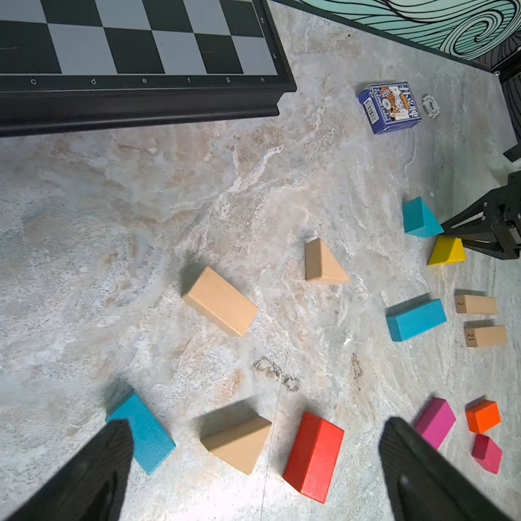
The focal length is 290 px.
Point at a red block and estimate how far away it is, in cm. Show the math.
Pixel: (315, 451)
Endpoints: (291, 450), (335, 464)
Size in the image = sqrt((335 - 291)**2 + (464 - 450)**2) = 46 px
Actual size ~ 4.0 cm
Distance = focal length * actual size / size in the image = 290 * 4.0 / 46 = 25.2 cm
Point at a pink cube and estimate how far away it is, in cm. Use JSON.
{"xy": [434, 426], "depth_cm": 33.8}
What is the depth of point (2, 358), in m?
0.205
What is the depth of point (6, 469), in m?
0.195
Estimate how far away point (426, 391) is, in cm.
36.2
